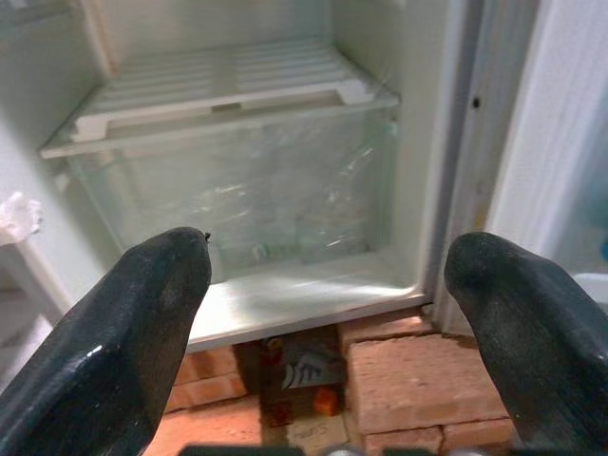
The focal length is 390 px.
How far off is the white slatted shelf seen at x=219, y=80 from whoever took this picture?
Around 46.2 cm.

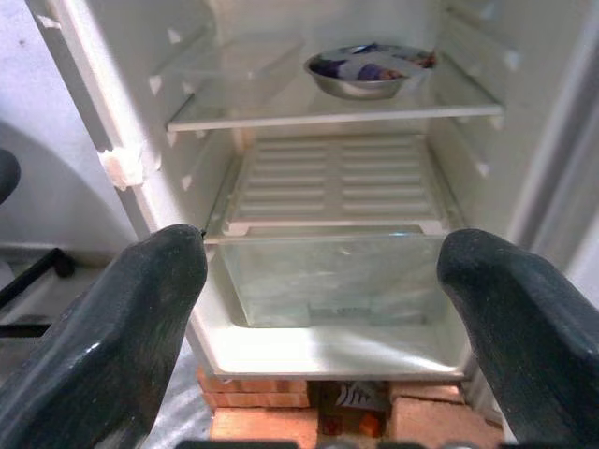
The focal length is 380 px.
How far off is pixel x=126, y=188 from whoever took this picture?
Around 41.2 cm.

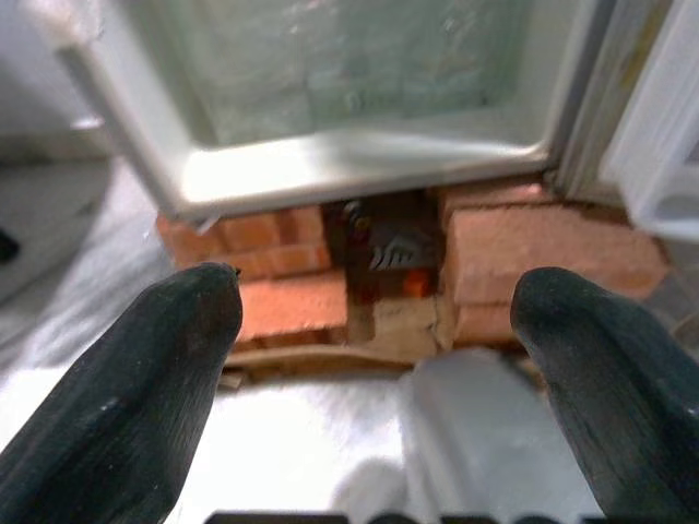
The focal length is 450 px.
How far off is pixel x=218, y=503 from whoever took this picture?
Around 55.3 cm.

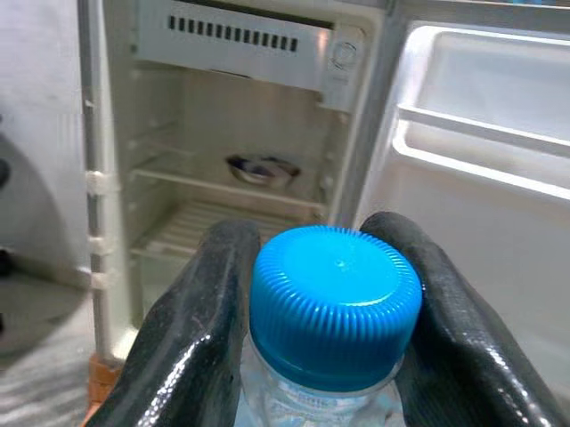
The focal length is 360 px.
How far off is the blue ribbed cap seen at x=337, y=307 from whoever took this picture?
Around 6.0 cm.

